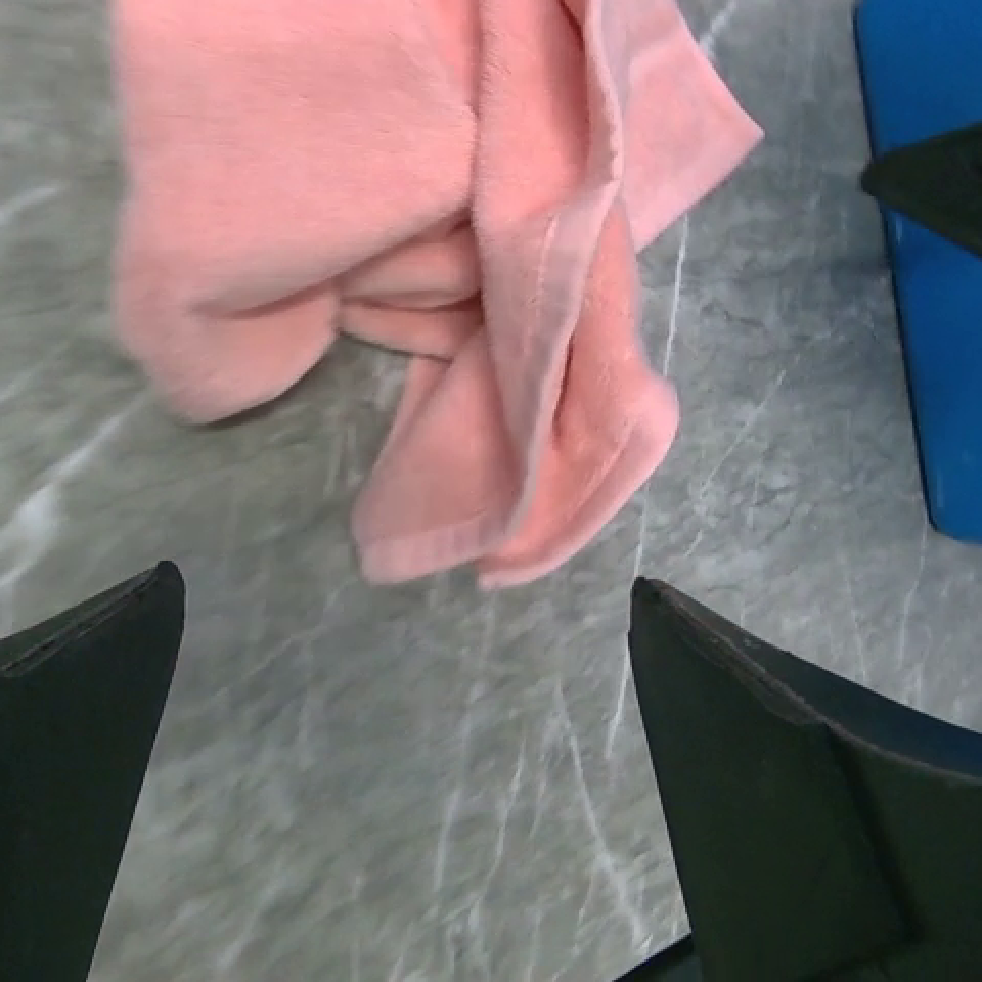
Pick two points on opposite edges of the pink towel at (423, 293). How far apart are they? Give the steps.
Physical size ≈ 16.7 cm
Edges: (119, 293), (639, 293)
Size in pixels = 639 − 119 = 520 px
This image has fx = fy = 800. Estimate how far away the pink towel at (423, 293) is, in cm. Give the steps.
Depth = focal length × physical size / size in pixels = 800 × 16.7 / 520 = 25.7 cm
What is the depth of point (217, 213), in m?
0.23
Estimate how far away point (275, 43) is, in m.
0.23
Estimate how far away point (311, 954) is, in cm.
30.1
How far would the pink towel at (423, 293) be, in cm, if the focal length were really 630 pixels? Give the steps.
Depth = focal length × physical size / size in pixels = 630 × 16.7 / 520 = 20.2 cm
